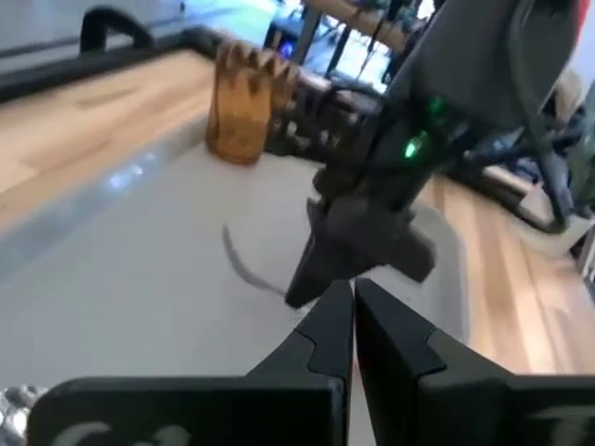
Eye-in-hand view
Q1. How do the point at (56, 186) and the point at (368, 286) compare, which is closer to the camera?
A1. the point at (368, 286)

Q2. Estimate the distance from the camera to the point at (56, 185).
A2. approx. 13.5 inches

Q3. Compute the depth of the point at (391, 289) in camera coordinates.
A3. approx. 15.5 inches

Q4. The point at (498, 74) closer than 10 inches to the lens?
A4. yes

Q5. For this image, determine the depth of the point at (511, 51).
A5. approx. 6.5 inches

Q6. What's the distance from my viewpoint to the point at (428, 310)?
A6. approx. 15.3 inches

